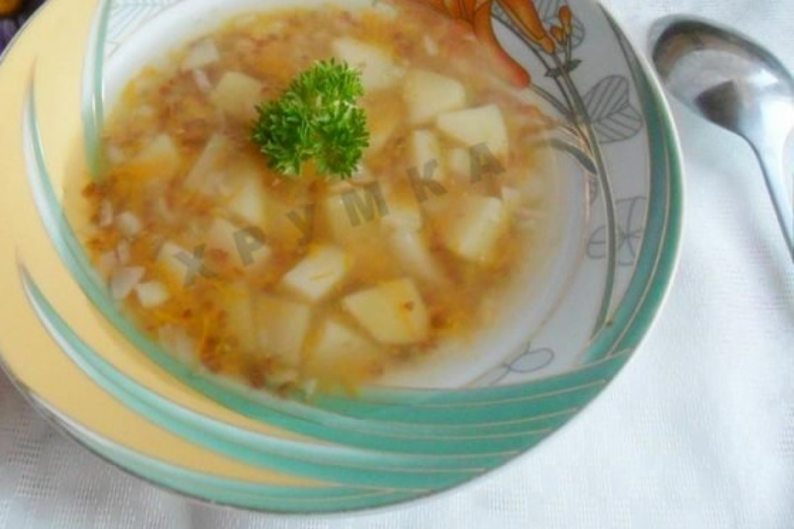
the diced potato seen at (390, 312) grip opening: 25 mm
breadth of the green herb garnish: 39 mm
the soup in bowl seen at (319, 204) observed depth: 408 mm
